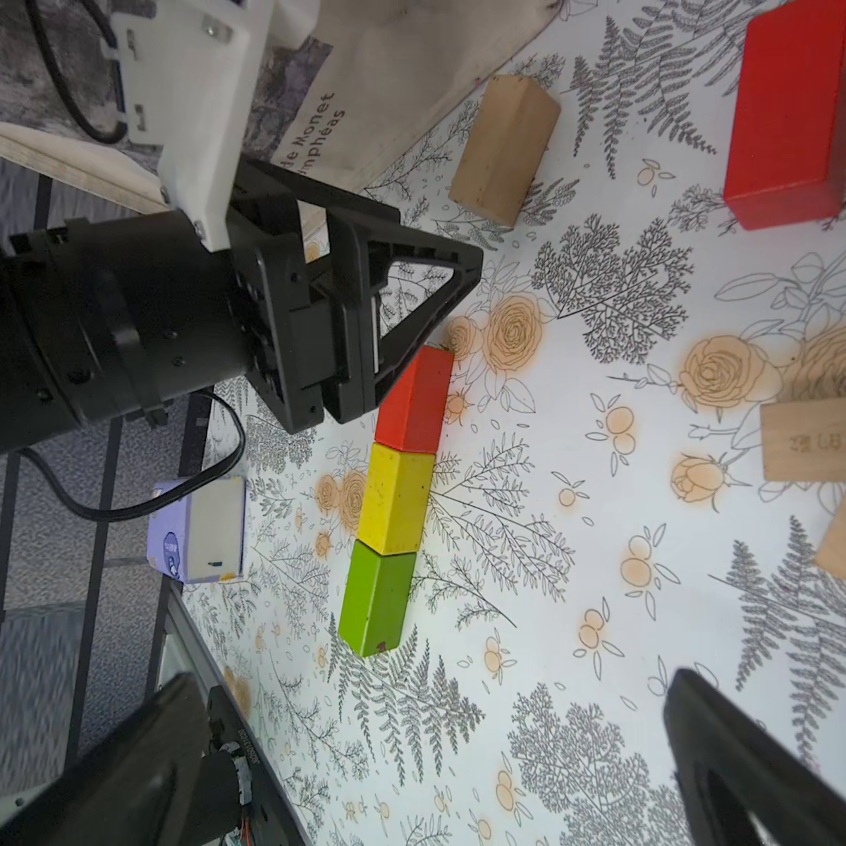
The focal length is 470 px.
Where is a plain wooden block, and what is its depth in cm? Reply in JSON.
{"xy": [517, 113], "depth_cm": 23.8}
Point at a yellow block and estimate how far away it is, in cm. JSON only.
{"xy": [400, 471], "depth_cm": 28.2}
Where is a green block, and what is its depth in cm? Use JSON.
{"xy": [381, 574], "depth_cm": 28.9}
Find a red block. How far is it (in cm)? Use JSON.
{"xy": [809, 39], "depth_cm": 14.8}
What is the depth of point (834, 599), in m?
0.15
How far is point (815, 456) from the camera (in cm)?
15.0
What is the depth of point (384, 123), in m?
0.33
